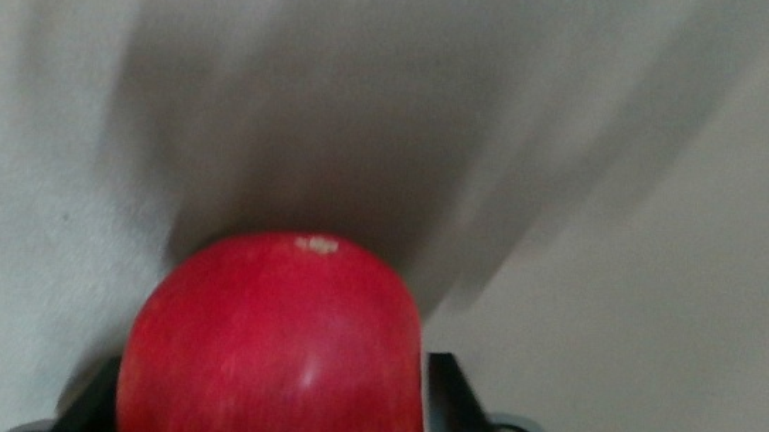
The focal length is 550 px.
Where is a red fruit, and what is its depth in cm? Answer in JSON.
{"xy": [269, 381], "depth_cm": 12.6}
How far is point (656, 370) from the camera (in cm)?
17.3
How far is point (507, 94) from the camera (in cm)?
13.6
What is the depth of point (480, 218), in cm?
15.0
